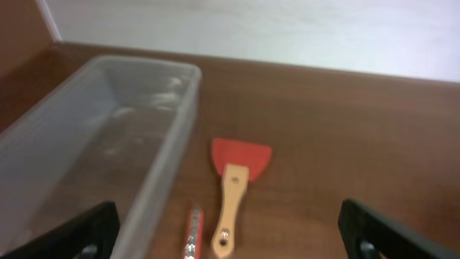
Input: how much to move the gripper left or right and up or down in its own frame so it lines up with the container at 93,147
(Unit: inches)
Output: In gripper coordinates, pointing the fingers straight at the container at 93,147 calls for a shift of 8.9 inches left and 4.8 inches down.
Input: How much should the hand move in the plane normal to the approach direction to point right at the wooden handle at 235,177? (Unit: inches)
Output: Move the gripper 0.3 inches right and 5.4 inches down.
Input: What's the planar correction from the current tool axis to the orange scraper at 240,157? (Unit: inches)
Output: Go 0.6 inches right and 5.0 inches down.
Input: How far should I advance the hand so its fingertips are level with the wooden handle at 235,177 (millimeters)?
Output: 203 millimeters or so.
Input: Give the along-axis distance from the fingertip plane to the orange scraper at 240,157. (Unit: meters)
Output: 0.238 meters ahead.
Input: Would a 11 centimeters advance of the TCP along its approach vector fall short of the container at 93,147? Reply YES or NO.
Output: YES
